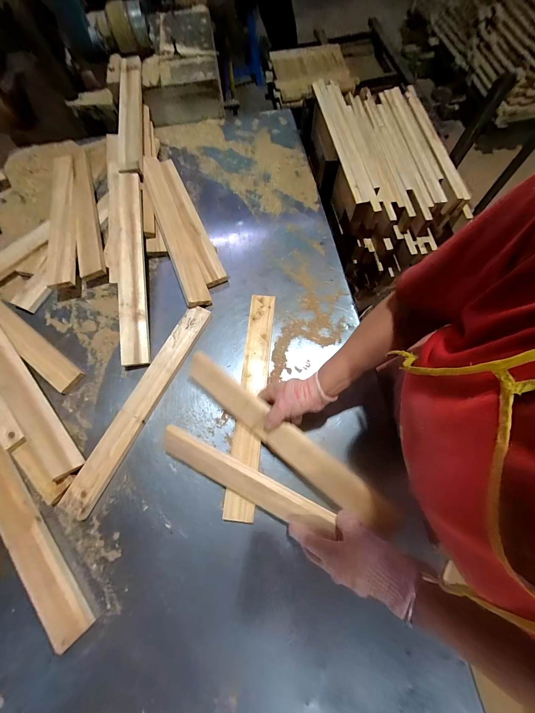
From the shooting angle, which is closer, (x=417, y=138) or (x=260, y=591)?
(x=260, y=591)

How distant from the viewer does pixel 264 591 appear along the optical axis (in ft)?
1.59

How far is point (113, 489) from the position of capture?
1.761 feet

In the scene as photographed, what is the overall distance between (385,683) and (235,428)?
489 mm

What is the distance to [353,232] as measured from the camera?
78.4 centimetres

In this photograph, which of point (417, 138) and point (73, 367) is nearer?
point (73, 367)

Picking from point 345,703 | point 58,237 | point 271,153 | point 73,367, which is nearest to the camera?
point 345,703

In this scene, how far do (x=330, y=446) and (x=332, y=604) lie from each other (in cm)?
26.9

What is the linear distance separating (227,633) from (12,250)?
3.475ft

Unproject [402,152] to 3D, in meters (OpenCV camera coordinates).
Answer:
(0.402, -0.608, 0.779)

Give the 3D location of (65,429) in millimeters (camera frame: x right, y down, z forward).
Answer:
(-443, 160, 575)

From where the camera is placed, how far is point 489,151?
185.4 centimetres

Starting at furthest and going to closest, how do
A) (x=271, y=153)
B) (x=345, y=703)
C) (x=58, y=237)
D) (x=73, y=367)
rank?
(x=271, y=153)
(x=58, y=237)
(x=73, y=367)
(x=345, y=703)

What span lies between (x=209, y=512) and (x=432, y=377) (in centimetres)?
48.9

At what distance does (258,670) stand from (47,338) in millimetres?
830

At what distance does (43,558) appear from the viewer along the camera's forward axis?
0.50 meters

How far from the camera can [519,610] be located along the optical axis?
0.690ft

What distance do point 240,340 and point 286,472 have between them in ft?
1.05

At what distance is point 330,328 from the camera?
0.66 metres

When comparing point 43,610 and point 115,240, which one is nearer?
point 43,610

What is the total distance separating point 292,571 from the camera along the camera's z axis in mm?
487

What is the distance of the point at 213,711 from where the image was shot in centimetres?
42.8

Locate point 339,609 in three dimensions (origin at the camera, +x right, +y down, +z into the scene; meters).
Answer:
(0.128, 0.452, 0.467)
